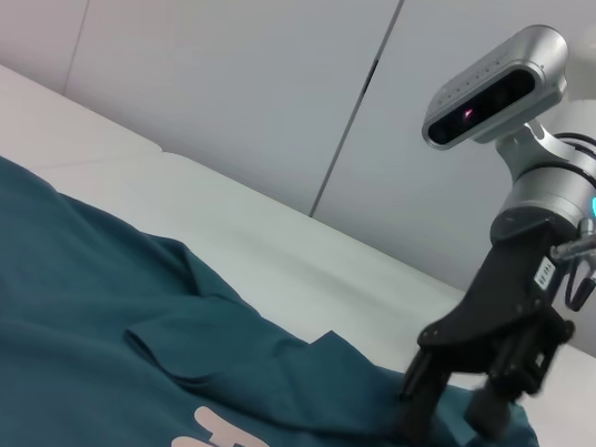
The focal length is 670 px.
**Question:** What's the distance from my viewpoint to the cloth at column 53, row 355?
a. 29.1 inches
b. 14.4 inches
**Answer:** b

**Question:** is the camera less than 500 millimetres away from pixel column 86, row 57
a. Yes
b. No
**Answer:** b

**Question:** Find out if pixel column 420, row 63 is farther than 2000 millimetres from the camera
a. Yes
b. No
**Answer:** b

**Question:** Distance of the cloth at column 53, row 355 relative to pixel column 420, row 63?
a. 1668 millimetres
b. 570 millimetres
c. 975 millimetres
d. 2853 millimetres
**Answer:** b

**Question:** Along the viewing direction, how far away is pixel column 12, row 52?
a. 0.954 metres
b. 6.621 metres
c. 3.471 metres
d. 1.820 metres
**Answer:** a

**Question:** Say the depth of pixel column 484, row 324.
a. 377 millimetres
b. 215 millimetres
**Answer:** a

